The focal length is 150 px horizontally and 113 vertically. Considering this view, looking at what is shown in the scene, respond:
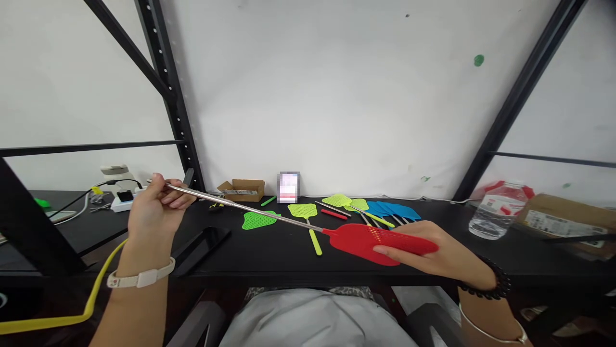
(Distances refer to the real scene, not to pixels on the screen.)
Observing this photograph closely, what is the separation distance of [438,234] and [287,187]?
0.51 meters

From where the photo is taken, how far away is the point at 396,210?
0.57 meters

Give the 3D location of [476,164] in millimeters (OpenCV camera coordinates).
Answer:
(689, -55, 641)

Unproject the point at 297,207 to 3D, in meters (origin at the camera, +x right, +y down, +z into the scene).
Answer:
(-0.053, 0.165, 0.576)

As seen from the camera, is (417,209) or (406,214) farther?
(417,209)

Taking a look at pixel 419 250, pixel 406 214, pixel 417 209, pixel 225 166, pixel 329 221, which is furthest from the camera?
pixel 417 209

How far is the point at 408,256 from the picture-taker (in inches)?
6.65

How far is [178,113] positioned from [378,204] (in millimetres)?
828

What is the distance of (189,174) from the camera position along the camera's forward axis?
1.956ft

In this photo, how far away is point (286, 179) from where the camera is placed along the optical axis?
0.62 metres

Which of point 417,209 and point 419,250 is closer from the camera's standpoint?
point 419,250

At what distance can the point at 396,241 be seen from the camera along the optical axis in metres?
0.17

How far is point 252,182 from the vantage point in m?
0.66

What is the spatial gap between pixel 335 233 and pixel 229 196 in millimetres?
528

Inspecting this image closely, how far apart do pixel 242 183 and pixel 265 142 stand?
253 millimetres

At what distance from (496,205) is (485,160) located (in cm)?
35.8

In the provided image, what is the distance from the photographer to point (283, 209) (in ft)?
1.84

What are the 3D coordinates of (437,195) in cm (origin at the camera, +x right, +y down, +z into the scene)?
(58.9, 13.3, 71.5)

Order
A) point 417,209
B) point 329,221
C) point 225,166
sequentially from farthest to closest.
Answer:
point 417,209
point 225,166
point 329,221

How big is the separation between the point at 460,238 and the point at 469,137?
0.68 meters

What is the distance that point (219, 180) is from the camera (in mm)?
658

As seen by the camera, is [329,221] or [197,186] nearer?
[329,221]

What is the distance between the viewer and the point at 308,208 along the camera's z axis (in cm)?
56.1
